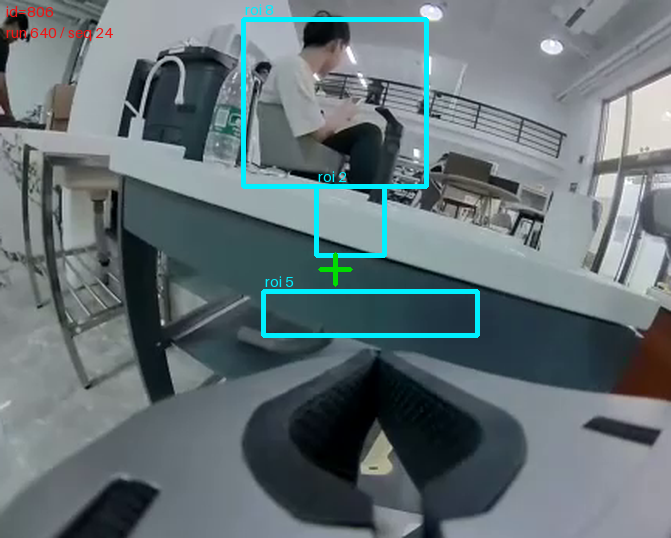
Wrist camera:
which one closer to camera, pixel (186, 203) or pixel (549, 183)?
pixel (186, 203)

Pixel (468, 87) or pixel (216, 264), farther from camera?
pixel (468, 87)

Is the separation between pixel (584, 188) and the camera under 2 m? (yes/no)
no

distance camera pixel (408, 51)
~4.32 m

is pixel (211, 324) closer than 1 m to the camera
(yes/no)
yes

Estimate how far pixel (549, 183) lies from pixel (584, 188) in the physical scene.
~1.31 m

